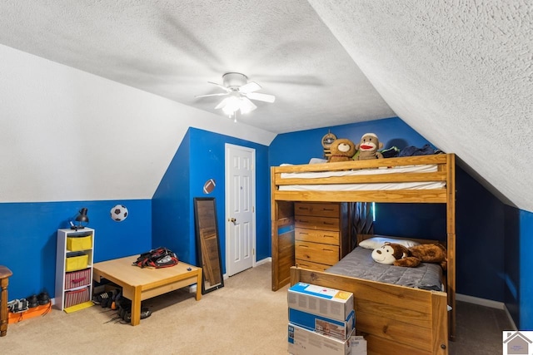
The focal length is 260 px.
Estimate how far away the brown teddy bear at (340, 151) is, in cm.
305.9
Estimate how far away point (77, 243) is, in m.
2.972
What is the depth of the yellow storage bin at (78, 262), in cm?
296.5
